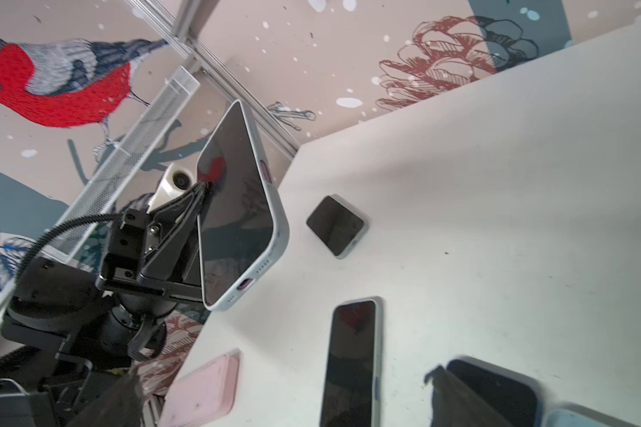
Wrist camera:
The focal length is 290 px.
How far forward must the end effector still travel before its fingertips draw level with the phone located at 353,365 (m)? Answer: 0.176
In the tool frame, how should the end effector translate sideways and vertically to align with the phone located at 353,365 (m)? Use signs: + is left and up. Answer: [-0.078, -0.209]
